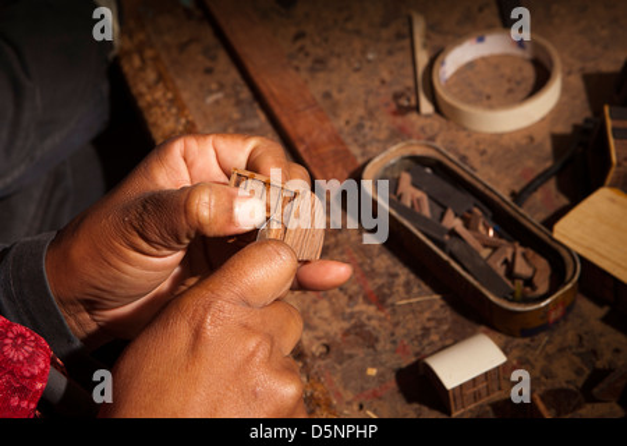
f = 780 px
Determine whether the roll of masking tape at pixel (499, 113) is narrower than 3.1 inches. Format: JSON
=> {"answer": false}
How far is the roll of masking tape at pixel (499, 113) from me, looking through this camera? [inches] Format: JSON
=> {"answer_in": 23.5}
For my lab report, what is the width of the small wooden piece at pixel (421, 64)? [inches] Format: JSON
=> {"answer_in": 0.5}
